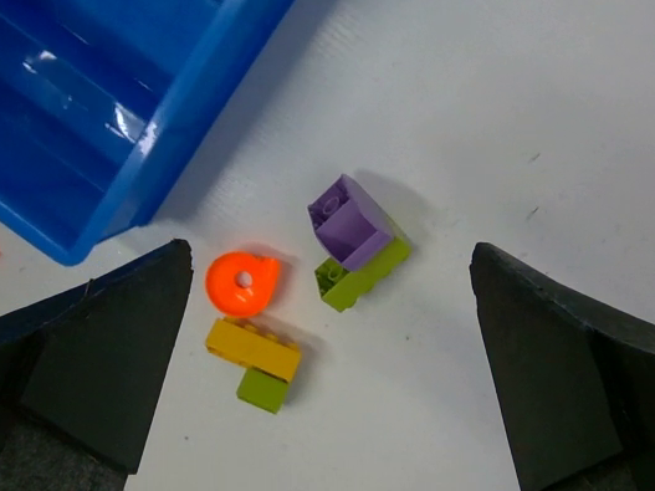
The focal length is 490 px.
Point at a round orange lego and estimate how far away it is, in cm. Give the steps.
Position in the image: (241, 280)
Opposite edges: (205, 277), (272, 291)
Span in pixels = √((272 - 205)² + (291 - 277)²) = 68 px
Real span ≈ 4.8 cm
Distance from the camera = focal length · real span / span in pixels = 490 · 4.8 / 68 = 34.6 cm
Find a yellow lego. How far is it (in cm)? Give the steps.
Position in the image: (246, 346)
Opposite edges: (211, 330), (297, 365)
Span in pixels = √((297 - 211)² + (365 - 330)²) = 93 px
Real span ≈ 6.4 cm
Distance from the camera = focal length · real span / span in pixels = 490 · 6.4 / 93 = 33.7 cm
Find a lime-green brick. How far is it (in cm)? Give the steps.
Position in the image: (260, 389)
Opposite edges: (241, 380), (284, 400)
Span in pixels = √((284 - 241)² + (400 - 380)²) = 47 px
Real span ≈ 3.2 cm
Distance from the camera = focal length · real span / span in pixels = 490 · 3.2 / 47 = 33.4 cm
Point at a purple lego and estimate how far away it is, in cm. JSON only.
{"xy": [352, 225], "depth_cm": 28.4}
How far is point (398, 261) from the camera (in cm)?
31.3
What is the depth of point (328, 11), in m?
0.320
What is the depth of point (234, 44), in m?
0.285
